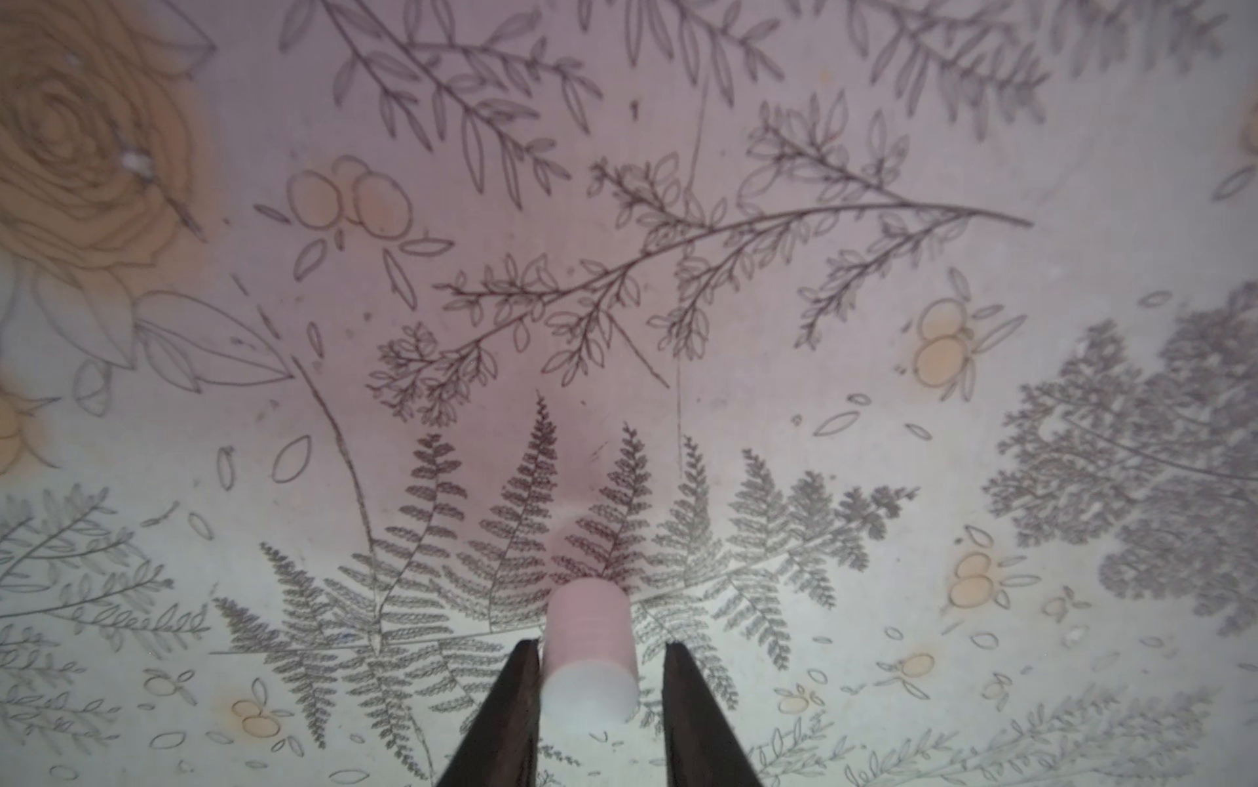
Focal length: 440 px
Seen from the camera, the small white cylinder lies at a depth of 82 mm.
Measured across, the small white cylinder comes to 18 mm.
